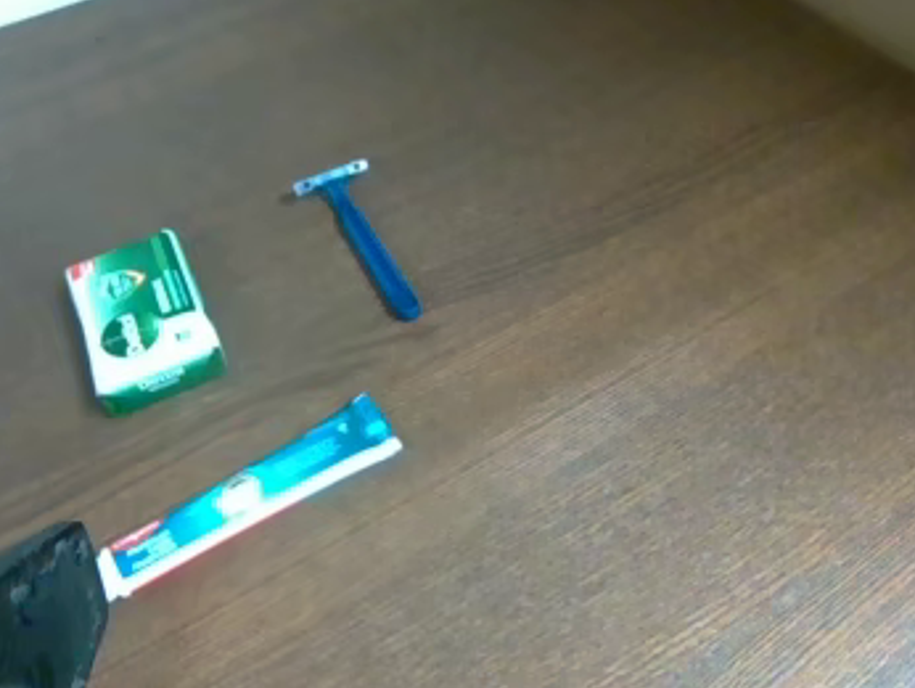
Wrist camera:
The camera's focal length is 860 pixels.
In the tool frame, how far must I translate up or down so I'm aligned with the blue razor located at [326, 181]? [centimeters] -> The up/down move of the end effector in its own frame that lines it up with the blue razor located at [326, 181] is 9.6 cm down.
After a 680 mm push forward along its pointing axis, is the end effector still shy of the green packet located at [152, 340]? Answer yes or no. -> no
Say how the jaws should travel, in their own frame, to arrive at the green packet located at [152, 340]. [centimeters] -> Using the gripper's own axes, the move from the fingertips to the green packet located at [152, 340] is 17.0 cm to the left, 13.1 cm down and 27.7 cm forward.
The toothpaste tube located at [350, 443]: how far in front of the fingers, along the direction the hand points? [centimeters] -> Still 24.2 cm.
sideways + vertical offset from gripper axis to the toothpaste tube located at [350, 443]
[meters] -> The in-plane displacement from the gripper axis to the toothpaste tube located at [350, 443] amounts to 0.073 m to the left and 0.164 m down.
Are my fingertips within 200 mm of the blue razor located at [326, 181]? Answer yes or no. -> no
